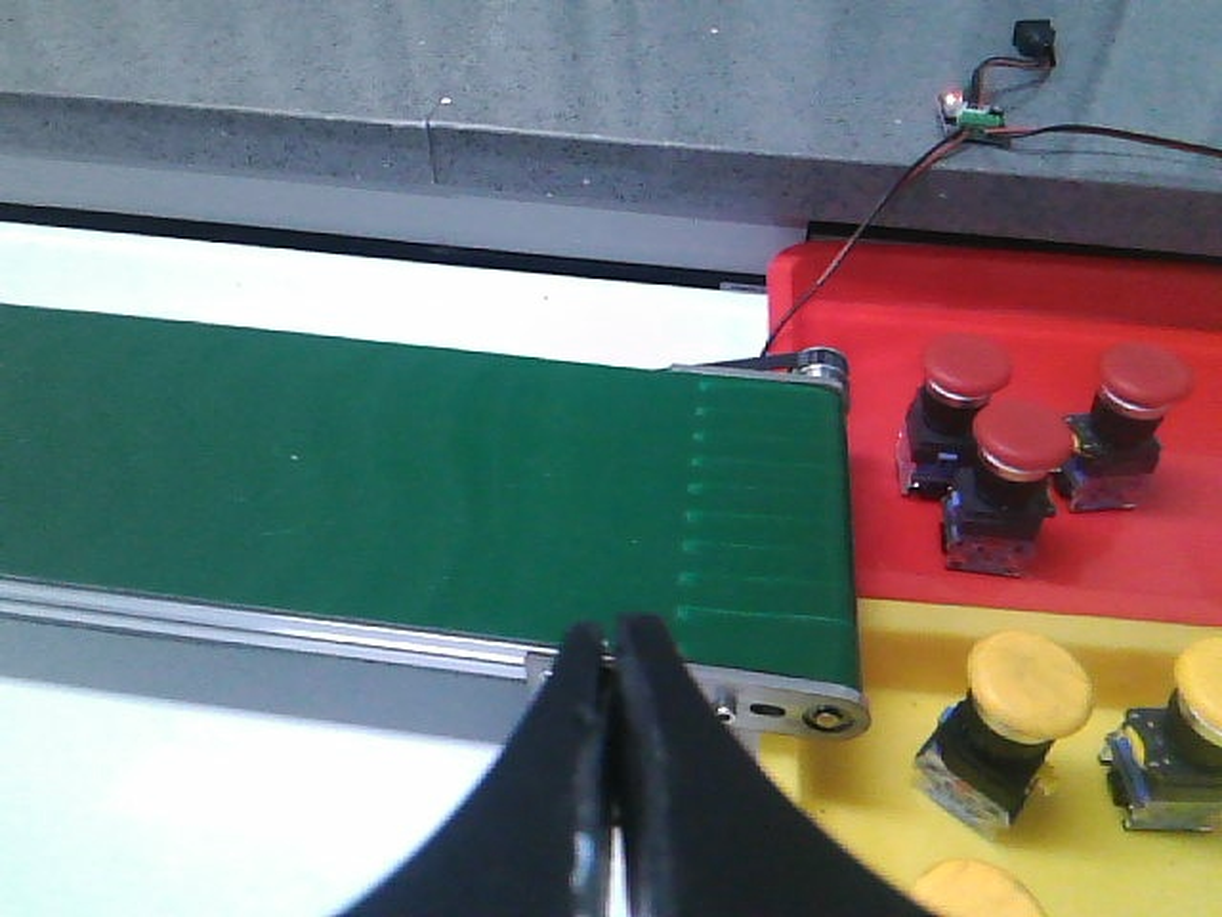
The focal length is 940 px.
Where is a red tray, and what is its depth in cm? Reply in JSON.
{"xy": [1148, 562], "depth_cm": 42.6}
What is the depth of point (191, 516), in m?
0.35
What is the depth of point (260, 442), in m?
0.38
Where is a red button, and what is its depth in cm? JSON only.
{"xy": [965, 363], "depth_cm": 41.0}
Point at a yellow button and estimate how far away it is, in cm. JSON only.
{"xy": [1198, 667], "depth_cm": 30.1}
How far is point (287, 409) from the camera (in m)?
0.39
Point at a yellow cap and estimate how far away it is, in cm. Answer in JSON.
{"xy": [1033, 696], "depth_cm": 29.1}
